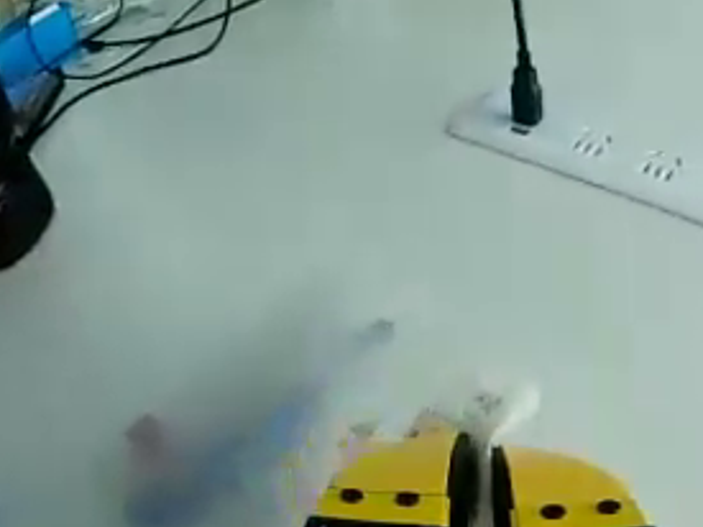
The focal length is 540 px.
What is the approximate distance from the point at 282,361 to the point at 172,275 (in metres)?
0.091

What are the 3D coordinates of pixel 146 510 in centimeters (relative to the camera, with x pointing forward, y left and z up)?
(18.5, 8.4, -9.5)

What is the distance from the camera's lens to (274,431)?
19.7cm

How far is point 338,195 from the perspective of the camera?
28.7 centimetres

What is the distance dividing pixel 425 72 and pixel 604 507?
1.113 feet

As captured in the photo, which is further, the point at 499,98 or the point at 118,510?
the point at 499,98

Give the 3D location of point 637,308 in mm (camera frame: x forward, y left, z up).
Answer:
(191, -110, -20)

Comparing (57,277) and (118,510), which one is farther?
(57,277)

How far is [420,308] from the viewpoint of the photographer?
8.70 inches

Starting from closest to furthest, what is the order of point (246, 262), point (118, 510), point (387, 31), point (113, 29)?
point (118, 510) < point (246, 262) < point (387, 31) < point (113, 29)

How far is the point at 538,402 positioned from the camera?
0.177 meters

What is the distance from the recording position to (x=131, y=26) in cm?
66.3

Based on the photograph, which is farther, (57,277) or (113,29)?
(113,29)

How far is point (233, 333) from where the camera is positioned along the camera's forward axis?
237mm

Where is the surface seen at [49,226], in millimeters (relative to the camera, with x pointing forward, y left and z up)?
(344, 218, 16)

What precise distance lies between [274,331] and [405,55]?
25.8cm

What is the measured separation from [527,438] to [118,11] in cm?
81.2

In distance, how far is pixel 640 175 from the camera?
24.0 cm

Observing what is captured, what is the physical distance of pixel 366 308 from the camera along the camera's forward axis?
0.229m

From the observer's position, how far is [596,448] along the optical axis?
159 millimetres

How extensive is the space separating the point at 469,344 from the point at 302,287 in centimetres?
8.2

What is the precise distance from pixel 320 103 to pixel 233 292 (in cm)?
17.0

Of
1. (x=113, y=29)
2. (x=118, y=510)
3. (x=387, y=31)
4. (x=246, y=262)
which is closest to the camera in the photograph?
(x=118, y=510)
